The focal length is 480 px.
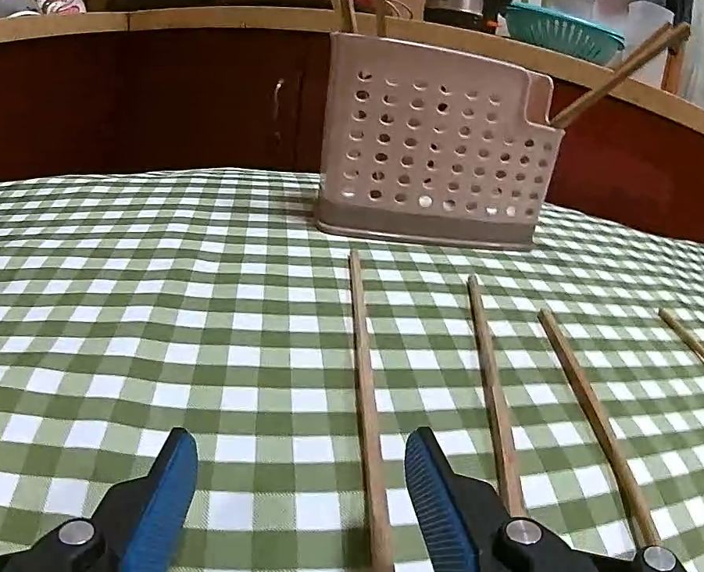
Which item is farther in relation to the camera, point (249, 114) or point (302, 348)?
point (249, 114)

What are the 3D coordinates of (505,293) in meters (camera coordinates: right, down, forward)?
(0.103, 0.004, 0.312)

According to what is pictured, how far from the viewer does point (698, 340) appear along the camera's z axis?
30.4cm

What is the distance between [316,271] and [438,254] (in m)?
0.10

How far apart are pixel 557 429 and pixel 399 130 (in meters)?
0.22

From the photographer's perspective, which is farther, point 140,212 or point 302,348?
point 140,212

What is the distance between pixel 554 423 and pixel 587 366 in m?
0.06

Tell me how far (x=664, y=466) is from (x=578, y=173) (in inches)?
23.81

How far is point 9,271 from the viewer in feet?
0.81

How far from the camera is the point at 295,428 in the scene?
0.18 meters

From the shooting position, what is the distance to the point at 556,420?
206 mm

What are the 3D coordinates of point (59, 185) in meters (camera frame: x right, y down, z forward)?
(-0.269, -0.099, 0.384)

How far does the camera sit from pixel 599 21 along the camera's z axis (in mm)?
993

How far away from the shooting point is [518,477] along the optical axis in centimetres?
16.7

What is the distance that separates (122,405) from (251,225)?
201mm

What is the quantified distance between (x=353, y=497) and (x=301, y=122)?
2.292 ft

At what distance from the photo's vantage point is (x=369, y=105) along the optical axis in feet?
1.02

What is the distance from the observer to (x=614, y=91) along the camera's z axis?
0.60 meters

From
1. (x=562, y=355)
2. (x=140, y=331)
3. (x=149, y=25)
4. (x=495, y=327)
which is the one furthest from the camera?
(x=149, y=25)

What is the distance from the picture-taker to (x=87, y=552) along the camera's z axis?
0.06m

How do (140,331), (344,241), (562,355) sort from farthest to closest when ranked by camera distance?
(344,241) → (562,355) → (140,331)

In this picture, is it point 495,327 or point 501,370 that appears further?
point 495,327

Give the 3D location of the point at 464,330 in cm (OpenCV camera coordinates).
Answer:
(6.3, 2.4, 26.4)
